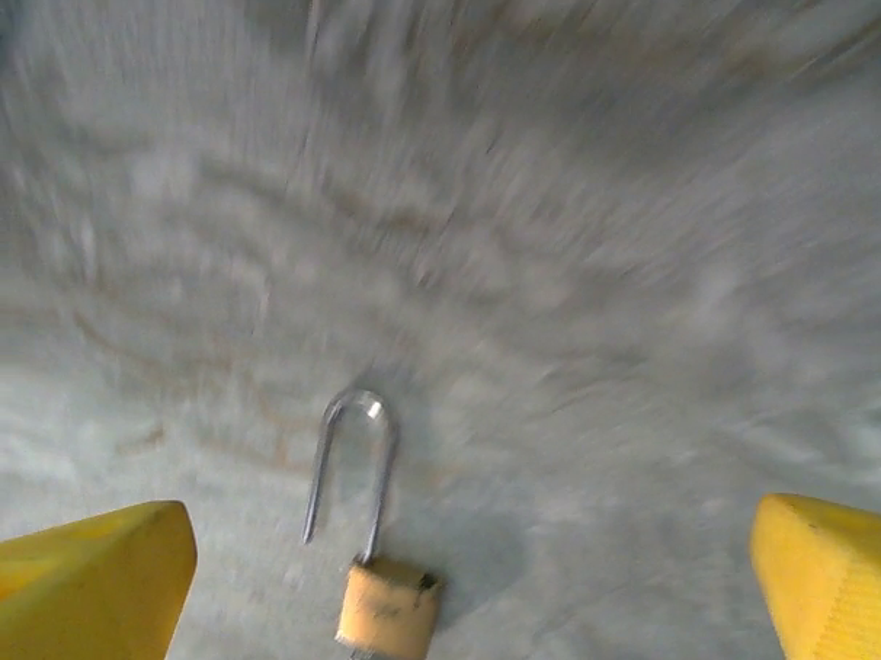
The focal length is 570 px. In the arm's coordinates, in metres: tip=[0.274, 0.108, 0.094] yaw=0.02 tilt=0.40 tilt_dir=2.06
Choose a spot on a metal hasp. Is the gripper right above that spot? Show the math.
Metal hasp: at (364, 399)
Where the gripper would land: (522, 405)
Error right in the picture ≈ -0.050 m
Error up in the picture ≈ -0.001 m
Picture right, in the arm's axes = (cos(yaw), sin(yaw)) = (cos(0.02), sin(0.02)) = (1.000, 0.020)
Picture up, in the arm's axes = (-sin(yaw), cos(yaw)) = (-0.020, 1.000)
Move = error right * picture right + error up * picture up = -0.050 * (1.000, 0.020) + (-0.001) * (-0.020, 1.000) = (-0.050, -0.002) m
Target = tip + move = (0.274, 0.108) + (-0.050, -0.002) = (0.224, 0.106) m
Distance to move = sqrt((-0.050)^2 + (-0.002)^2) = 0.050 m
Lined up (within 0.02 m)? 0.050 >= 0.02, so no
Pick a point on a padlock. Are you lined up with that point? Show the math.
Padlock: at (388, 615)
Where the gripper would land: (522, 405)
Error right in the picture ≈ -0.039 m
Error up in the picture ≈ -0.066 m
Picture right, in the arm's axes = (cos(yaw), sin(yaw)) = (cos(0.02), sin(0.02)) = (1.000, 0.020)
Picture up, in the arm's axes = (-sin(yaw), cos(yaw)) = (-0.020, 1.000)
Move = error right * picture right + error up * picture up = -0.039 * (1.000, 0.020) + (-0.066) * (-0.020, 1.000) = (-0.038, -0.067) m
Target = tip + move = (0.274, 0.108) + (-0.038, -0.067) = (0.236, 0.041) m
Distance to move = sqrt((-0.038)^2 + (-0.067)^2) = 0.077 m
Lined up (within 0.02 m)? 0.077 >= 0.02, so no
